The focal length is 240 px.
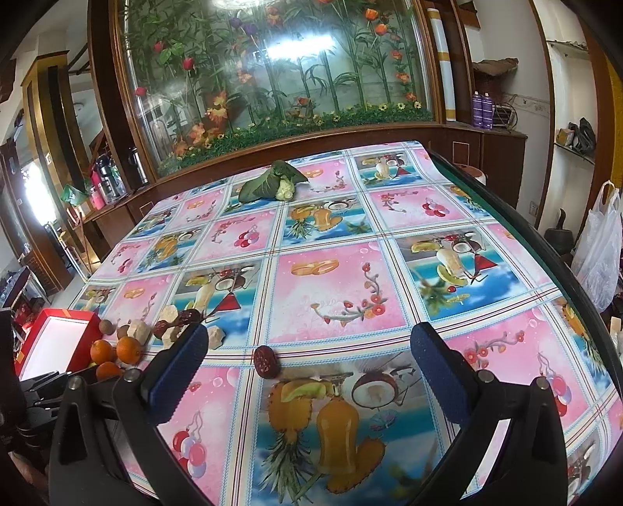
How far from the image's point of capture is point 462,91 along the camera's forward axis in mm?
965

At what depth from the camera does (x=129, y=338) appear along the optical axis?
194mm

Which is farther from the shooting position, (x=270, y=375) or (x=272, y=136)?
(x=272, y=136)

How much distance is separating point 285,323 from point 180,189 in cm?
140.4

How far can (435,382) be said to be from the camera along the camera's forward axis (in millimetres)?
74

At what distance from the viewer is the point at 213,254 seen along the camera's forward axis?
34.1 cm

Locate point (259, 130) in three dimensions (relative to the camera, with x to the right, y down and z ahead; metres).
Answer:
(-0.277, -0.714, 1.201)

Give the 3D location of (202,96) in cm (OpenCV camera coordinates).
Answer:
(-60.0, -90.5, 103.1)

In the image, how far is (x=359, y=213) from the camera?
352mm

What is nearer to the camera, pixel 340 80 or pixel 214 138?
pixel 340 80

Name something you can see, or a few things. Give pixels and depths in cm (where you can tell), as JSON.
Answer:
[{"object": "white plastic bag", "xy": [600, 249]}, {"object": "leafy cauliflower", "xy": [273, 183], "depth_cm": 42.4}, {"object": "lone date", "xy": [266, 361], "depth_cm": 17.0}]

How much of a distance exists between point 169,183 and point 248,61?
2.830 ft

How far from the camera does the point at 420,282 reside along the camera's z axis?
220mm

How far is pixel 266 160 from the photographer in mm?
1197

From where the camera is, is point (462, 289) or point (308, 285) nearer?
point (462, 289)

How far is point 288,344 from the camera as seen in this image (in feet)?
0.646

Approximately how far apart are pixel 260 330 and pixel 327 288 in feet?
0.258

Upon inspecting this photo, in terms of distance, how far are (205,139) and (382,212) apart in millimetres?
1256
